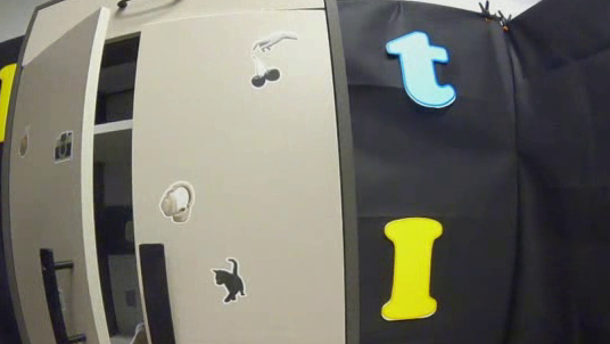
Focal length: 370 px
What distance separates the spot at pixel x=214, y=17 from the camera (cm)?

47.0

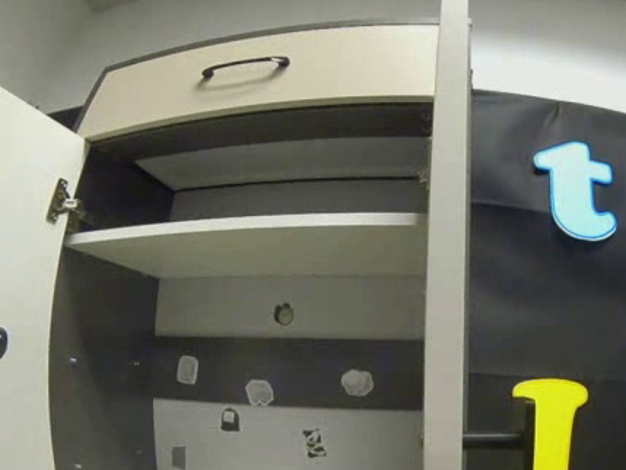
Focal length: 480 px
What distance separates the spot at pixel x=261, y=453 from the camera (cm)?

68.0

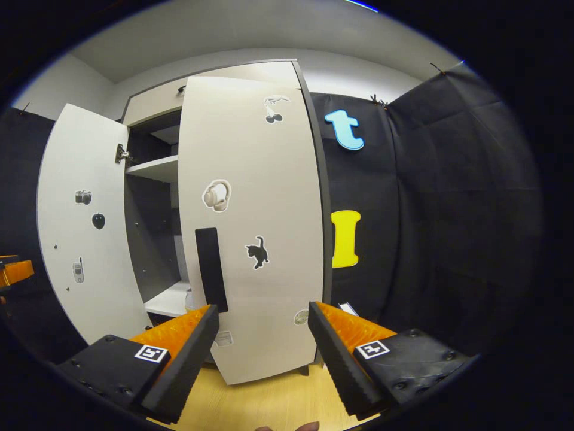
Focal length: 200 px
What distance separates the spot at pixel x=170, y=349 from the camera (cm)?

6.2

